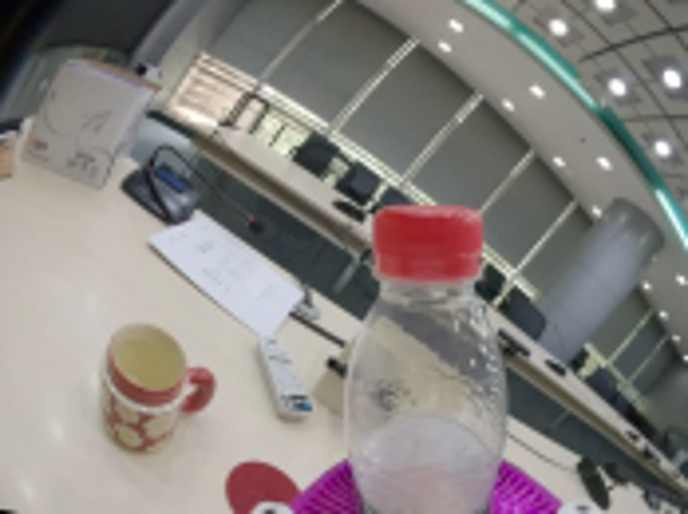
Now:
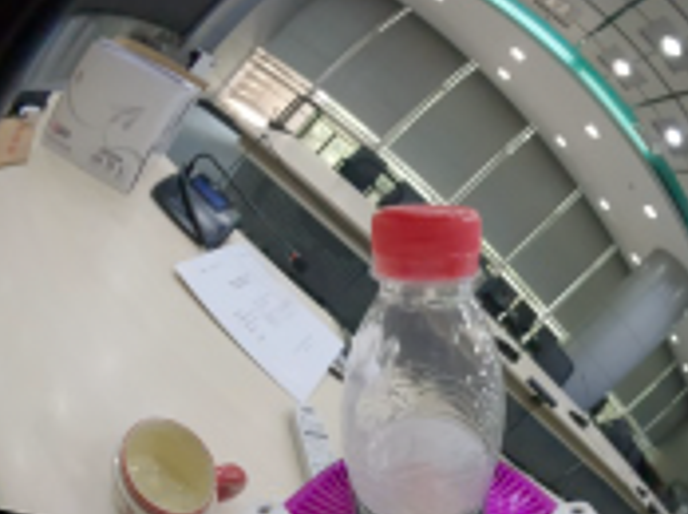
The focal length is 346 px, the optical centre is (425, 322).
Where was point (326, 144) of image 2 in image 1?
[277, 136]
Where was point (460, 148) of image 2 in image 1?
[409, 123]
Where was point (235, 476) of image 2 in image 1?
[205, 377]
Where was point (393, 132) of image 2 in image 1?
[341, 116]
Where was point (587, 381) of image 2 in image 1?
[561, 333]
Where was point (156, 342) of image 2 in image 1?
[136, 295]
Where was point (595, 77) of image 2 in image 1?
[533, 39]
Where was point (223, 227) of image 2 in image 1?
[185, 207]
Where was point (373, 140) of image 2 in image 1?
[323, 126]
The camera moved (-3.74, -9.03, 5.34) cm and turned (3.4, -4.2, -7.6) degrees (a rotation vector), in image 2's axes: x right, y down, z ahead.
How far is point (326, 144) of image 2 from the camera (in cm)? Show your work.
Same point in image 1: (277, 136)
Lens distortion: too large to triangulate
Estimated depth ≈ 420.4 cm
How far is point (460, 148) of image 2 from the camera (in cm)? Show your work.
Same point in image 1: (409, 123)
Lens distortion: too large to triangulate
Estimated depth ≈ 452.1 cm
